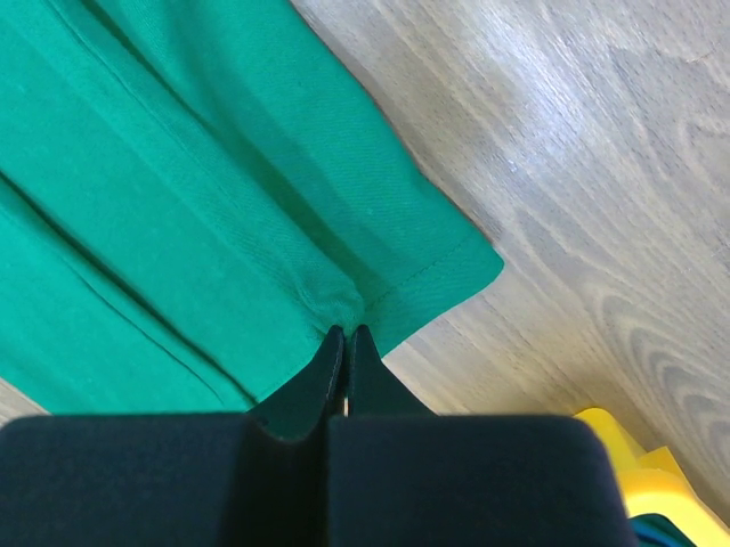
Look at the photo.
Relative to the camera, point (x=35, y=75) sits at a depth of 0.177 m.
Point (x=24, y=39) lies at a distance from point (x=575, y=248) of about 0.232 m.
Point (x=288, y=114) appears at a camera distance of 0.174 m.
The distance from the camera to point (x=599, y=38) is 0.151 m.
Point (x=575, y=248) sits 0.187 m from the camera.
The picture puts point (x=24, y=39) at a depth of 0.171 m.
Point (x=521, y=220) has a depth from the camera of 0.184 m.
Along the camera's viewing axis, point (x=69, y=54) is 0.171 m out.
